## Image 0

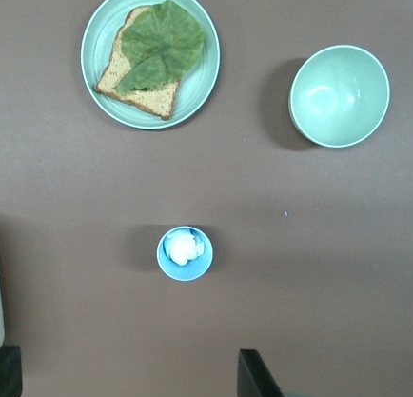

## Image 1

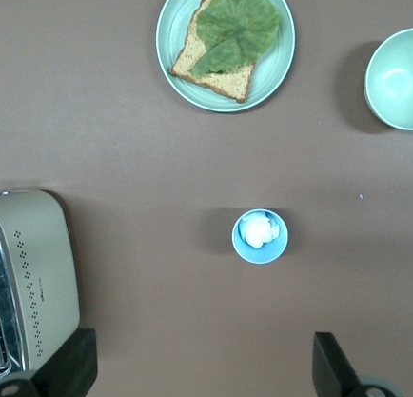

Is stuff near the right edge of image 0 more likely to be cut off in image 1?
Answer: yes
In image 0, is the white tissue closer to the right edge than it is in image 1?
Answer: no
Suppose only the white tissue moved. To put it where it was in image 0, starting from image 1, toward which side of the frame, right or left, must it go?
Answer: left
